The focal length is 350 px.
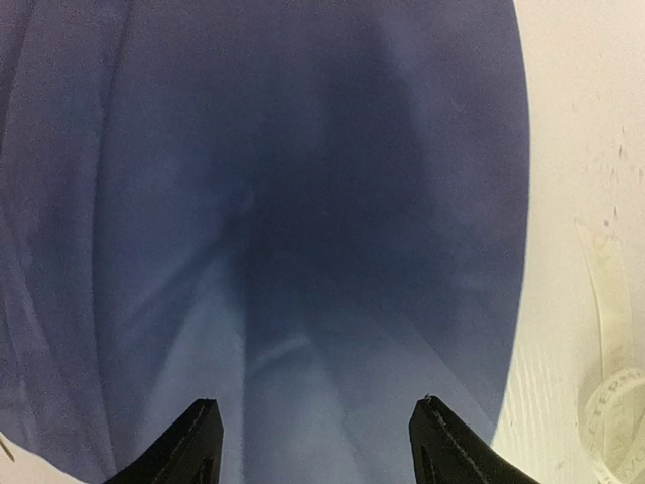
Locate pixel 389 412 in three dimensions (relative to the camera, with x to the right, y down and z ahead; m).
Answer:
(0.038, 0.088, 0.162)

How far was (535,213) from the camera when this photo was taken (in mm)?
143

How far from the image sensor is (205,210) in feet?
0.589

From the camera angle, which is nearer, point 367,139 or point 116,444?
point 367,139

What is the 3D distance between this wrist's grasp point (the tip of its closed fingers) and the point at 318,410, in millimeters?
84

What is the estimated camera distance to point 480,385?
0.496 ft

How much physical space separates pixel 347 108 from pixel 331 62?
2.8 cm

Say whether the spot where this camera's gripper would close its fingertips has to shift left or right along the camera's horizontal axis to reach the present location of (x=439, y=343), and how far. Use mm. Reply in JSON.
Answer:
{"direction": "right", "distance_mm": 58}

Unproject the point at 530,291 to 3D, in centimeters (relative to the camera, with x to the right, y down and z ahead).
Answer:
(10.4, 2.4, 14.5)

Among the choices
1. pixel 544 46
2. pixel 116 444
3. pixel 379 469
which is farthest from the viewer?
pixel 116 444

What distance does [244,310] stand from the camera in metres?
0.176

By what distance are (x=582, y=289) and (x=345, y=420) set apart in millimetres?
140

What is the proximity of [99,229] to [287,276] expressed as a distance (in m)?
0.127

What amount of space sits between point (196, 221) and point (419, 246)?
116mm

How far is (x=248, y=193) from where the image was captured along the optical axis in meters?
0.174

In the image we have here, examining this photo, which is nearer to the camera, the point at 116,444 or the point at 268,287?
the point at 268,287

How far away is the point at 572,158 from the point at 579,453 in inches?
6.66

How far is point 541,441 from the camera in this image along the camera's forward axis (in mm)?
144

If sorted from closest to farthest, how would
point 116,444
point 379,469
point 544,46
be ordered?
point 544,46
point 379,469
point 116,444

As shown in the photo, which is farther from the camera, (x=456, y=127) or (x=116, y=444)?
(x=116, y=444)

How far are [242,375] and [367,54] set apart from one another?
0.180 metres

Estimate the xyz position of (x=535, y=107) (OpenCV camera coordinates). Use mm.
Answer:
(109, -67, 140)

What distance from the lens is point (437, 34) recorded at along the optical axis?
0.487ft

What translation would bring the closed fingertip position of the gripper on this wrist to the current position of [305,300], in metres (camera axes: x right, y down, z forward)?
(-0.007, -0.023, 0.076)

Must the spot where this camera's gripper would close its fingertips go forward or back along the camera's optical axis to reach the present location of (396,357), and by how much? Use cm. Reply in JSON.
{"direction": "forward", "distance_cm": 6.6}

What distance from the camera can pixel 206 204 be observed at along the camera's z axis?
0.179 metres

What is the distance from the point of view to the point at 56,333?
194mm
